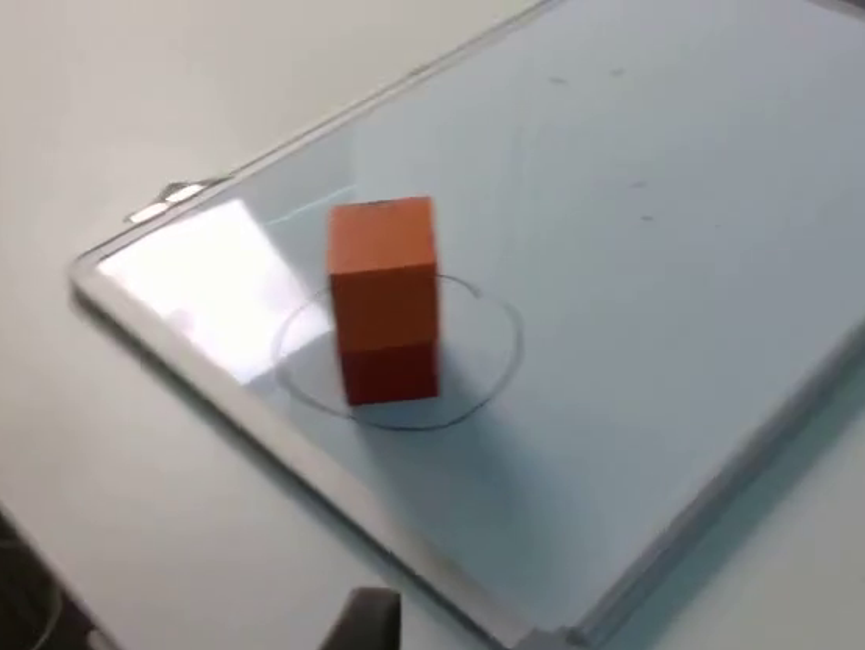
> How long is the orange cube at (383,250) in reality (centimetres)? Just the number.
10.1
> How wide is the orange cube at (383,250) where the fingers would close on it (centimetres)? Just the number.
4.8
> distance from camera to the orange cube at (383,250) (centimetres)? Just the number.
42.8
